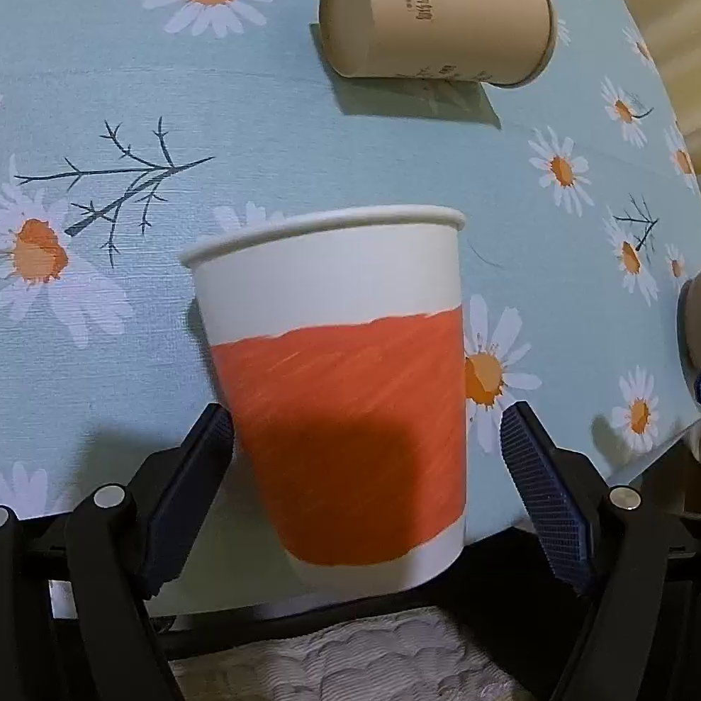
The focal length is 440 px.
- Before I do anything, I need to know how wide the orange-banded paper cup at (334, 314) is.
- The orange-banded paper cup at (334, 314): about 0.054 metres.
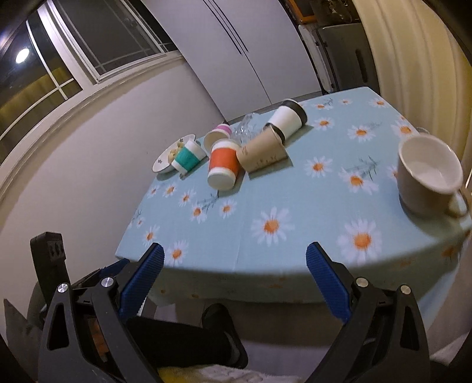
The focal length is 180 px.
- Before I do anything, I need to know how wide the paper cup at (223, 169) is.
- The paper cup at (223, 169): about 0.061 metres.
